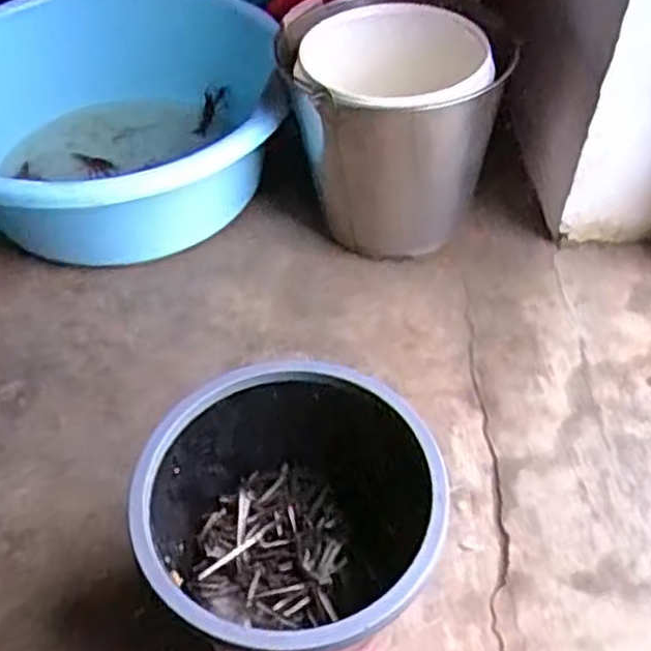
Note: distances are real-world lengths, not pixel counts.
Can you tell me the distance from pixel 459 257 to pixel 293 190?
0.919 feet

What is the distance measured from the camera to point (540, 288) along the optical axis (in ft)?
3.689

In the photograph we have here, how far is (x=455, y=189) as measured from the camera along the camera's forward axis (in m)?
1.100

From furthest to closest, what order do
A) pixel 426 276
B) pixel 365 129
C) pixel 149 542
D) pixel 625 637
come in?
pixel 426 276 → pixel 365 129 → pixel 625 637 → pixel 149 542

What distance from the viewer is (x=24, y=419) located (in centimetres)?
101.1

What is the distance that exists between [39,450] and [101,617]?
22.7cm

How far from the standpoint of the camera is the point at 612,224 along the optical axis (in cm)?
113.4

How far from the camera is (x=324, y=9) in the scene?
111.2 centimetres

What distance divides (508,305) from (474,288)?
60 millimetres

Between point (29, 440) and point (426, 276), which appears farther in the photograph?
point (426, 276)

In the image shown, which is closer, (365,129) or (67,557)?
(67,557)

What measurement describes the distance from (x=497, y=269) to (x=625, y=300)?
0.183m

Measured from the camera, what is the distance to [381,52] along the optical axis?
112.0cm

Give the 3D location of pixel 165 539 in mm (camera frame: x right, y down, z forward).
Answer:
(-144, 192, 711)

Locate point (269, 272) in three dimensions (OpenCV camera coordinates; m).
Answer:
(-0.083, -0.079, 1.185)

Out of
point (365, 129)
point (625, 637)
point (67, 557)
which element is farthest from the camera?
point (365, 129)

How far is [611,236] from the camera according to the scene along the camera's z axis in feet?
3.774

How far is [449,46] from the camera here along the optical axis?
3.635 ft

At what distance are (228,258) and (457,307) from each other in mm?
348

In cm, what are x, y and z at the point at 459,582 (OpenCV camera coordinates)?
(14.8, 28.5, 87.7)

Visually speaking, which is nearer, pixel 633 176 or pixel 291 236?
pixel 633 176

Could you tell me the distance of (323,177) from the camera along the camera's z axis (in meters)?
1.106

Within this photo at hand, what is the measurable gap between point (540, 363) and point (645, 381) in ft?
0.434
